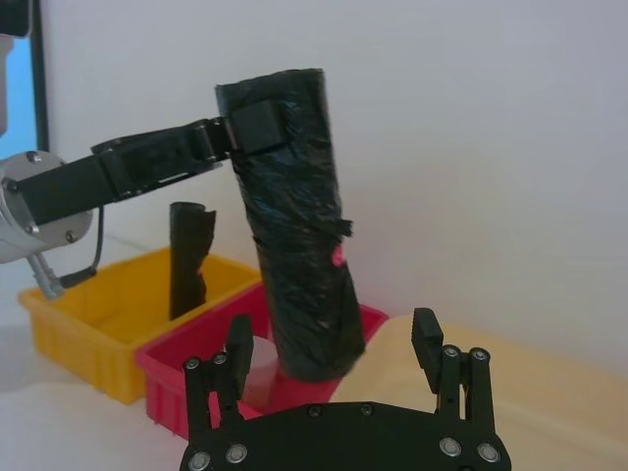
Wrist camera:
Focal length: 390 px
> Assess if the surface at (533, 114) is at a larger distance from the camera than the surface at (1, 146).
no
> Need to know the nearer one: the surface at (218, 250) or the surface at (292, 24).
the surface at (292, 24)
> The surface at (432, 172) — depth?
roughly 479 mm
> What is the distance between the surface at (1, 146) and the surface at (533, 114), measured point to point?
roughly 1053 mm
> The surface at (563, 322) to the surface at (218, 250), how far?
roughly 507 mm
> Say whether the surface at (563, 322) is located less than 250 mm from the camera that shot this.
no
